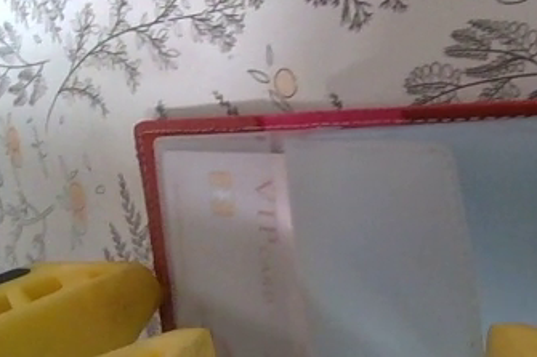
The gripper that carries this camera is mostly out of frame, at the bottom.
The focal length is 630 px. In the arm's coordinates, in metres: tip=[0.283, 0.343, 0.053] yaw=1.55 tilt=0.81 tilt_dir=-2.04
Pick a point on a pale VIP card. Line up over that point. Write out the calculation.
Pale VIP card: pixel (226, 200)
Where the gripper would land: (409, 322)
Offset right in the picture ~ -0.070 m
Offset up in the picture ~ 0.007 m
Picture right, in the arm's axes = (cos(yaw), sin(yaw)) = (cos(1.55), sin(1.55)) = (0.021, 1.000)
Picture up, in the arm's axes = (-sin(yaw), cos(yaw)) = (-1.000, 0.021)
Move = offset right * picture right + offset up * picture up = -0.070 * (0.021, 1.000) + 0.007 * (-1.000, 0.021) = (-0.008, -0.070) m
New position = tip + move = (0.283, 0.343) + (-0.008, -0.070) = (0.275, 0.273) m
Distance to move = sqrt((-0.008)**2 + (-0.070)**2) = 0.070 m
Lined up before moving (within 0.02 m)? 0.070 >= 0.02, so no
